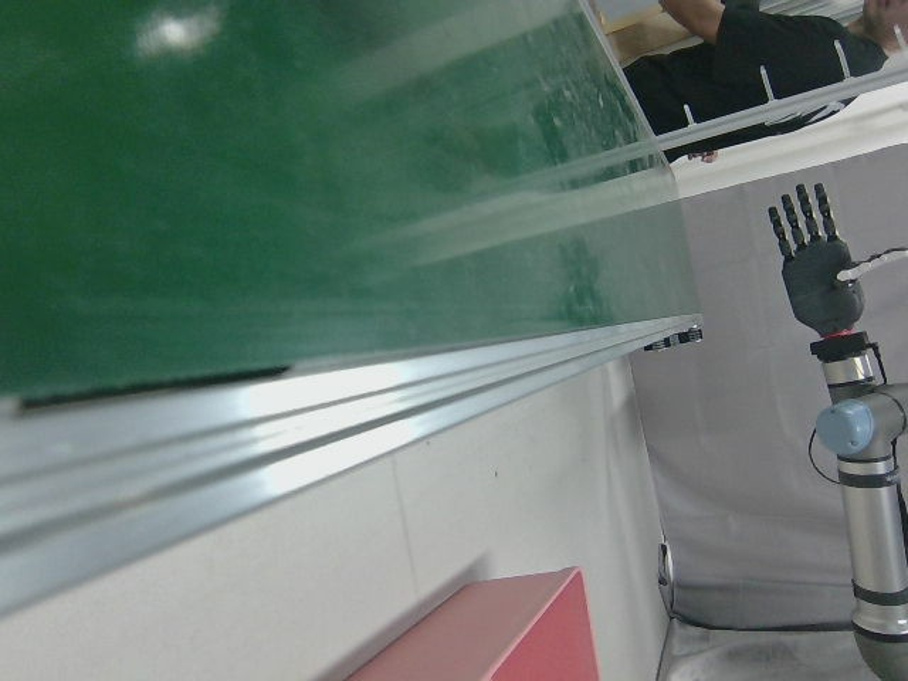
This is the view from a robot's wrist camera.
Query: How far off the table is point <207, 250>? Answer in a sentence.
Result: It's 201 mm up.
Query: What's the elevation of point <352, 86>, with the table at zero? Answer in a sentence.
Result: It's 202 mm up.
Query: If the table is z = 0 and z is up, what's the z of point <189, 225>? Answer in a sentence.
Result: It's 201 mm up.
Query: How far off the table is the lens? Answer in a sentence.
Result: It's 269 mm up.
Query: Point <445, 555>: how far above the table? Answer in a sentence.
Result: It's 0 mm up.
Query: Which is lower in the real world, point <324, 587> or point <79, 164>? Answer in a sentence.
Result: It's point <324, 587>.
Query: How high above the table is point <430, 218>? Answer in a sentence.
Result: It's 202 mm up.
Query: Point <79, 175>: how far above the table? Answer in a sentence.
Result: Its height is 201 mm.
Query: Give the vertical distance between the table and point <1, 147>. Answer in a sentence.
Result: It's 200 mm up.
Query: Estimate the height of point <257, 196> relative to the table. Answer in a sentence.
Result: It's 202 mm up.
